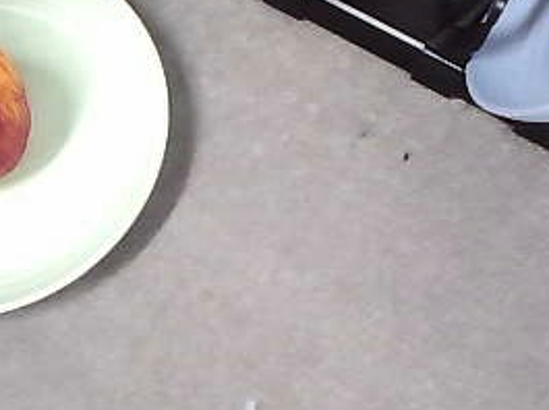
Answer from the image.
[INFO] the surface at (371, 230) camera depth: 18 in
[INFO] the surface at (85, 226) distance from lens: 18 in
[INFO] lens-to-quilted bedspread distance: no quilted bedspread in view
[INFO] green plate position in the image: (65, 214)
